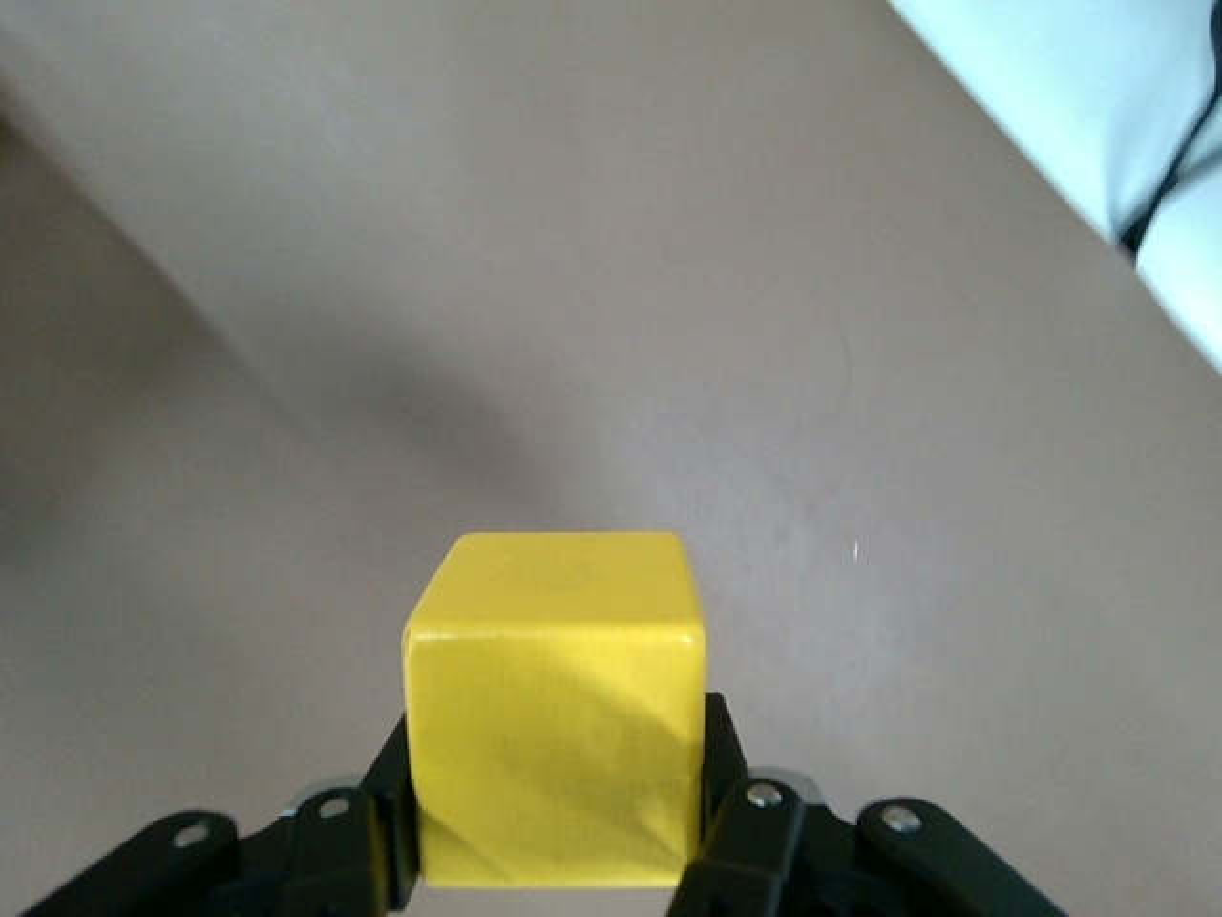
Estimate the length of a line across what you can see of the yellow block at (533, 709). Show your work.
Real span: about 4.9 cm
Endpoints: (407, 709), (703, 709)
Apparent span = 703 - 407 = 296 px
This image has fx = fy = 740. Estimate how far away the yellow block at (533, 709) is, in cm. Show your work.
Depth = focal length * real span / apparent span = 740 * 4.9 / 296 = 12.3 cm
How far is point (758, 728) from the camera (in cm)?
38.8
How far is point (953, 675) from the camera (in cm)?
39.1
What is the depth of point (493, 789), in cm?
12.4
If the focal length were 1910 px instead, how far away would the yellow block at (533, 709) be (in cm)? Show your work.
Depth = focal length * real span / apparent span = 1910 * 4.9 / 296 = 31.6 cm
